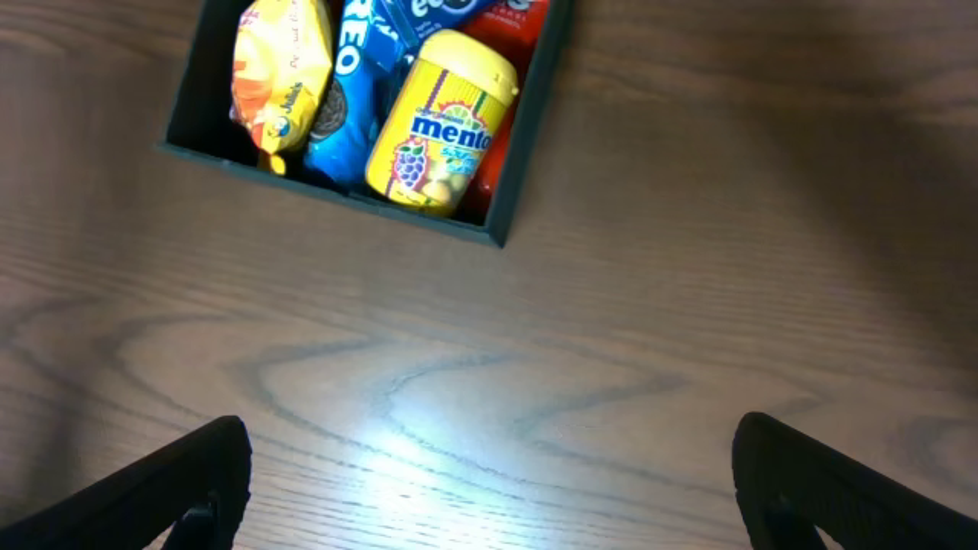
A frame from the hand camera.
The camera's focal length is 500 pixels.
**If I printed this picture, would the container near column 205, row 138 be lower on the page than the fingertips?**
no

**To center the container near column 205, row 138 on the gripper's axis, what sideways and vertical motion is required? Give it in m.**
0.172 m left, then 0.021 m up

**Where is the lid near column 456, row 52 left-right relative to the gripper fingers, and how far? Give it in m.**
0.016 m left

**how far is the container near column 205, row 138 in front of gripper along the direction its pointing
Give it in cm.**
~23.5 cm

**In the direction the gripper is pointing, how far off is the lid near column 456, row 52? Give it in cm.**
~20.1 cm

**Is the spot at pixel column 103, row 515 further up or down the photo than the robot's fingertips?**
down

